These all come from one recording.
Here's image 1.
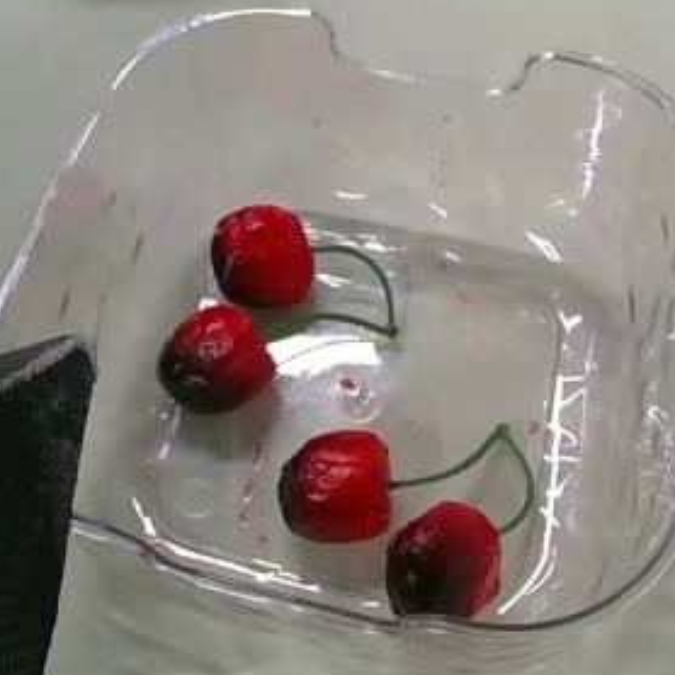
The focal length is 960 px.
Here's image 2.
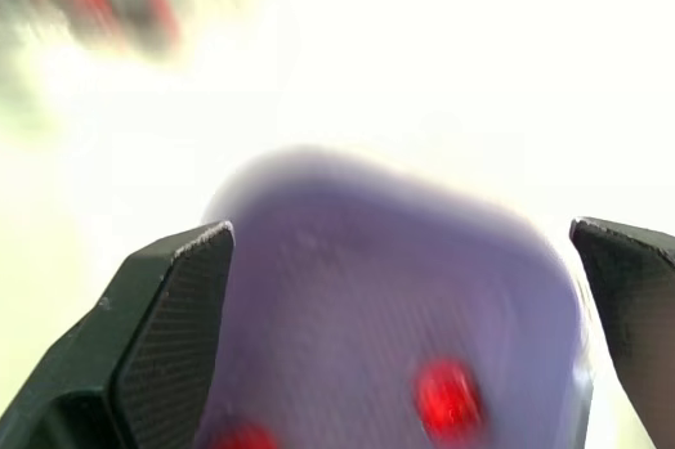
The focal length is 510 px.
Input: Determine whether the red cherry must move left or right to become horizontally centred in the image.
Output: left
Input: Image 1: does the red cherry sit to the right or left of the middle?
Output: left
